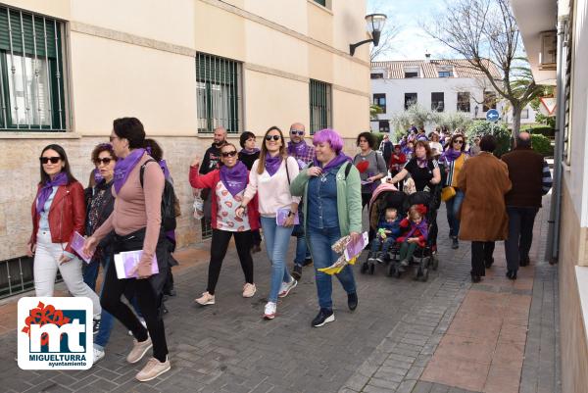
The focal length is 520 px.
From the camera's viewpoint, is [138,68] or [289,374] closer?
[289,374]

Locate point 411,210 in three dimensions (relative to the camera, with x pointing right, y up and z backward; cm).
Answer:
(156, -18, -698)

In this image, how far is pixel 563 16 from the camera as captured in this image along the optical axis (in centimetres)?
766

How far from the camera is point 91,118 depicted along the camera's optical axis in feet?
23.2

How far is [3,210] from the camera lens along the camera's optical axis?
6.00 metres

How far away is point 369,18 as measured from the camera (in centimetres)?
1448

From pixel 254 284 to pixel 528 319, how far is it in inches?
121

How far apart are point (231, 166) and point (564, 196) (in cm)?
405

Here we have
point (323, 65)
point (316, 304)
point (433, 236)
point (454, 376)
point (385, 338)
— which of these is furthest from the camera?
point (323, 65)

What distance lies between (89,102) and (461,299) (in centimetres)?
536

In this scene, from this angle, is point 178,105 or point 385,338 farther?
point 178,105

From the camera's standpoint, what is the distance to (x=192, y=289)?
6.48 m

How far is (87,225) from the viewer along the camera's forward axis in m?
4.87

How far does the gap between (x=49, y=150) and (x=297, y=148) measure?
12.5 ft

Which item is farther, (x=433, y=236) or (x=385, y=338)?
(x=433, y=236)

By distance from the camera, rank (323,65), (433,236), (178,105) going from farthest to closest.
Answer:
(323,65) → (178,105) → (433,236)

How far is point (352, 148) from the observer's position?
1586cm

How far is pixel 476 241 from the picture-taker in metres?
6.63

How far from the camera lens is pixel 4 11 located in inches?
238

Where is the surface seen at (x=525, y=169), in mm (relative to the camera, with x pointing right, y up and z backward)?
(3031, 359, -6863)

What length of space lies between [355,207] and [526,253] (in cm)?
384

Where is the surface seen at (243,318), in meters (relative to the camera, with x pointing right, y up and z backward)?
(-0.52, -1.26, -5.43)

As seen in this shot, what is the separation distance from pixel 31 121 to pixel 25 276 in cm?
192
